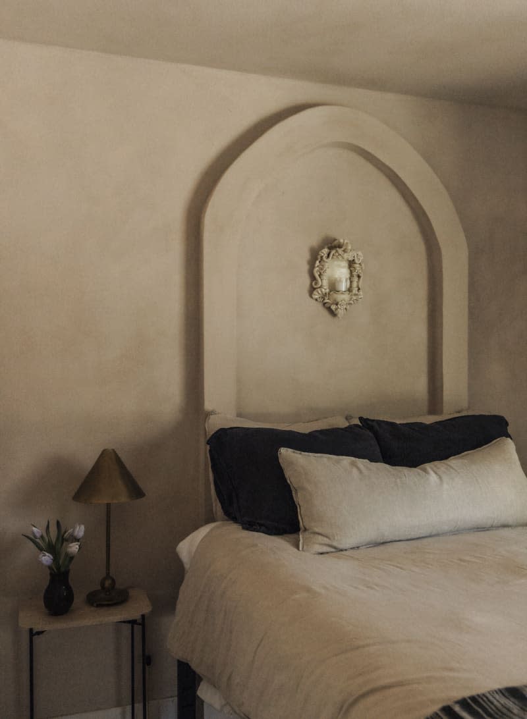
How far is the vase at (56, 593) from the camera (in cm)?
248.6
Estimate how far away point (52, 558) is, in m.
2.516
